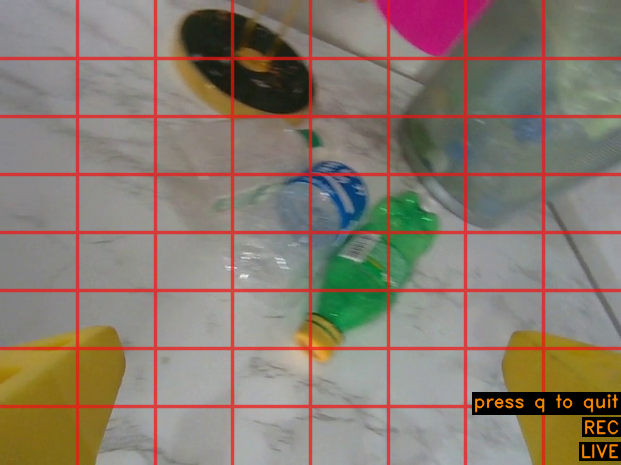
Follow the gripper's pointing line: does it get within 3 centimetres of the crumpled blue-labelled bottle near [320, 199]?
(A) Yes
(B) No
(B) No
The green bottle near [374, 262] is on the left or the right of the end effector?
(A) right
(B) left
(A) right
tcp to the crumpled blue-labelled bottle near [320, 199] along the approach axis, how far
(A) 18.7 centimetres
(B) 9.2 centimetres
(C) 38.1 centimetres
(A) 18.7 centimetres
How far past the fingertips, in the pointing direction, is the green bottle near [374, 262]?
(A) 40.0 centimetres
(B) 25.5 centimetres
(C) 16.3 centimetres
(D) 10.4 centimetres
(C) 16.3 centimetres
